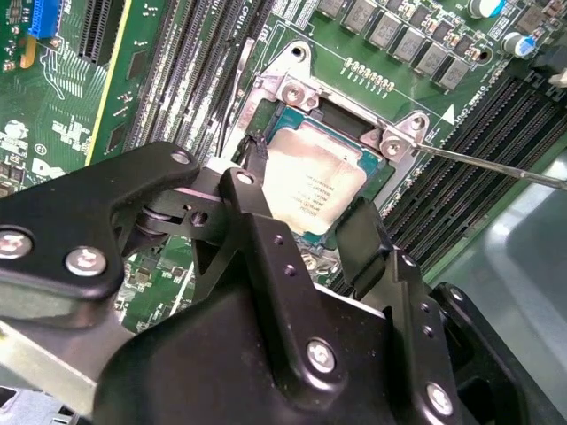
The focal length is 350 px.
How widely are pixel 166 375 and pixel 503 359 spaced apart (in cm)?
9.2

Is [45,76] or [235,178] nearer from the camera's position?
[235,178]

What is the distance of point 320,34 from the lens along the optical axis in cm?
12.9

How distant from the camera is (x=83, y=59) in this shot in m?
0.126

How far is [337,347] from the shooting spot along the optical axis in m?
0.067

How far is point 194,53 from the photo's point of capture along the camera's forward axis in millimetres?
132

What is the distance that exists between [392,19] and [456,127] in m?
0.053

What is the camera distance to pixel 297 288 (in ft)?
0.247

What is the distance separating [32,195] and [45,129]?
0.102 metres

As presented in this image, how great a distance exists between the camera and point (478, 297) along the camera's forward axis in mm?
162

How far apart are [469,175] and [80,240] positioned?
0.153 m

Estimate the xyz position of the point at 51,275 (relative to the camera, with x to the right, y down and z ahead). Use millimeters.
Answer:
(-38, 11, 58)

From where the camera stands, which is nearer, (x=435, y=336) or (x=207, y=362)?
(x=207, y=362)

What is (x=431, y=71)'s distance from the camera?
0.129 meters

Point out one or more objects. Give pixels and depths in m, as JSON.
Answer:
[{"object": "open socket", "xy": [292, 91], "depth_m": 0.137}, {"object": "cpu", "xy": [314, 177], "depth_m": 0.152}]

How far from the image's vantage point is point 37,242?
0.061 metres

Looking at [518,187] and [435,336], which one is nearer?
[435,336]

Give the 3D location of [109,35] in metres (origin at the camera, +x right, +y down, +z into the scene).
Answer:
(-0.062, -0.062, 0.124)
